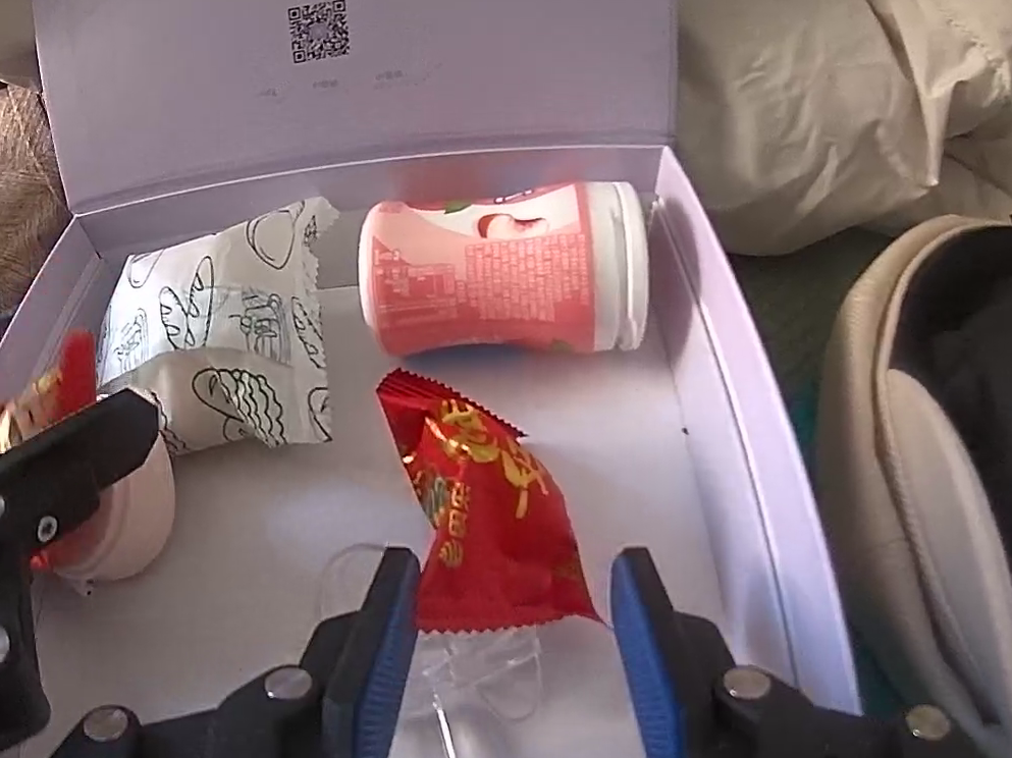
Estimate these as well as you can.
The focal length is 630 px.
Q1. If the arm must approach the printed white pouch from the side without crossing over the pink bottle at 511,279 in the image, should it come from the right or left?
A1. left

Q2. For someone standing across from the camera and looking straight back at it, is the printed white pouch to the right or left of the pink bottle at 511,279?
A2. right

